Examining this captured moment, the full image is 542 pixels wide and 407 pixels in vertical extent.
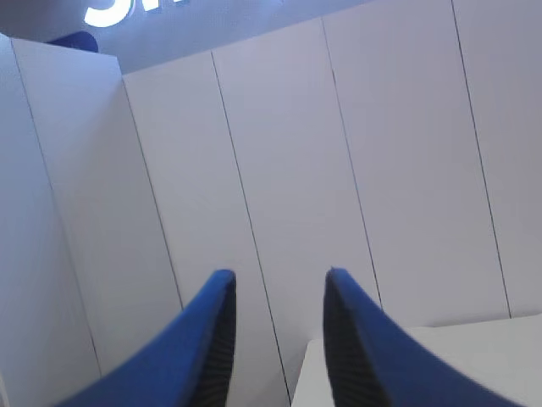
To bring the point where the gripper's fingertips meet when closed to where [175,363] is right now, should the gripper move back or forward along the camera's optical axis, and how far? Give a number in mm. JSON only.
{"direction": "back", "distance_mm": 46}

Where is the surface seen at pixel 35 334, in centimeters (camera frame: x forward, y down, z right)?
(104.3, 36.0, -58.5)

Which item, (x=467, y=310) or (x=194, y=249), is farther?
(x=194, y=249)

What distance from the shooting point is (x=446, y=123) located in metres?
1.329

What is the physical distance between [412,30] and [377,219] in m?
0.611

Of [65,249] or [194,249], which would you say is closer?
[65,249]

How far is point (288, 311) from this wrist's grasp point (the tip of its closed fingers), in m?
1.462

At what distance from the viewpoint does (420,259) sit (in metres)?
1.408

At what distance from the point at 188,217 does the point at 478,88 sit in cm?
106.1

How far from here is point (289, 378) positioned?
5.143ft

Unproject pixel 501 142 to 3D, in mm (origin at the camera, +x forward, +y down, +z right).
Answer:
(1309, -144, 714)

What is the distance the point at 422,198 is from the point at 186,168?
82.4 cm

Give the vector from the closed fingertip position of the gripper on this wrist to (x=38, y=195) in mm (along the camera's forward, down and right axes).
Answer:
(1015, -15, -632)

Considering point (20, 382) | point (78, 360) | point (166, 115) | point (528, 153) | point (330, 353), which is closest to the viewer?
point (330, 353)

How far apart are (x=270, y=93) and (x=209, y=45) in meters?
0.708

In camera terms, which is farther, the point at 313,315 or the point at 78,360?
the point at 313,315

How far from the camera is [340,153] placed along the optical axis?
55.41 inches

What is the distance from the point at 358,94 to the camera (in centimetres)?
136.6

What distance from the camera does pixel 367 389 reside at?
73 mm

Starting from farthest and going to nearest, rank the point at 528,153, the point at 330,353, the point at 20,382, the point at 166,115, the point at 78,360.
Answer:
the point at 166,115 > the point at 528,153 > the point at 78,360 > the point at 20,382 > the point at 330,353

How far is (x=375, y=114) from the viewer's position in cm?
136.6

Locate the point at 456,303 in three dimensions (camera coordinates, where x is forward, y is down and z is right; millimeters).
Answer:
(1404, 383, 617)

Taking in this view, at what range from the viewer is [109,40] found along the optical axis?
6.820 ft

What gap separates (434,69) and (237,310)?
1072 mm

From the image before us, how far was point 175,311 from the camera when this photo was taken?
1.568 meters

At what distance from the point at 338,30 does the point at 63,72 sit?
2.874 feet

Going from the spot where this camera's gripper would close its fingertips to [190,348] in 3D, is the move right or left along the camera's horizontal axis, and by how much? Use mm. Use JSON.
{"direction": "left", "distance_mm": 18}
